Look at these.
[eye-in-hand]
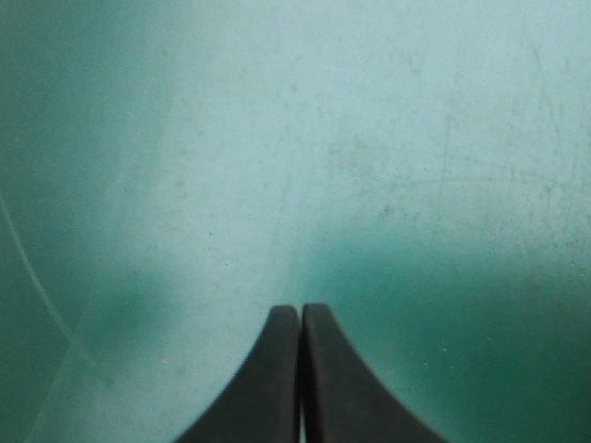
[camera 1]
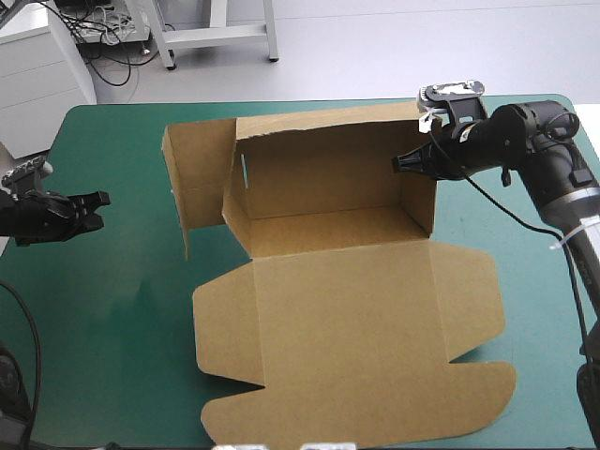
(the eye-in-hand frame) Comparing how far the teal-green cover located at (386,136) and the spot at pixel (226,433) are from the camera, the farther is the teal-green cover located at (386,136).
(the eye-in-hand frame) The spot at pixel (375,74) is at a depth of 11.0 inches.
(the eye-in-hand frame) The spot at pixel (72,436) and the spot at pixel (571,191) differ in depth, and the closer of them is the spot at pixel (72,436).
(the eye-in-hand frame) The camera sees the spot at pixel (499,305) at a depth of 11.9 inches.
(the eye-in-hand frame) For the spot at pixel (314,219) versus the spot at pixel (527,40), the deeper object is the spot at pixel (527,40).
